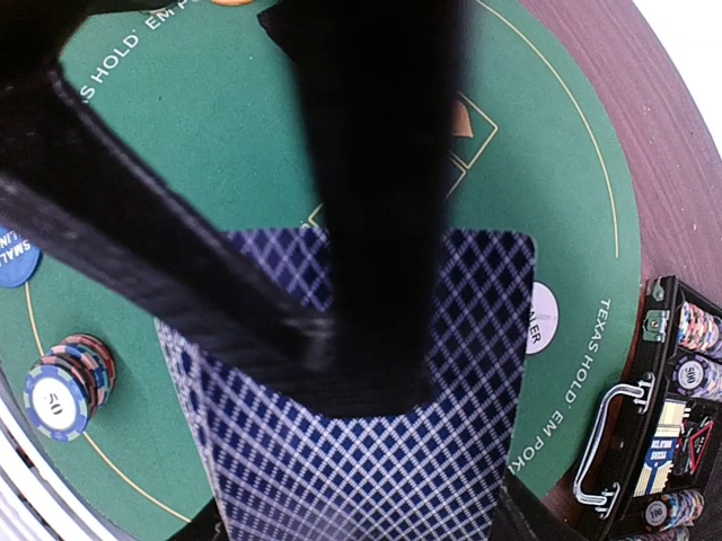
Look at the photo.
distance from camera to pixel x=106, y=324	17.3 cm
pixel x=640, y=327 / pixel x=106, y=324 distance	39.2 cm
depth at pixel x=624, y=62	29.3 cm
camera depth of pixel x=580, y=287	25.1 cm
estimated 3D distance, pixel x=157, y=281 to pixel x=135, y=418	19.3 cm
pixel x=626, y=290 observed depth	26.6 cm
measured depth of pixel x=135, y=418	17.4 cm
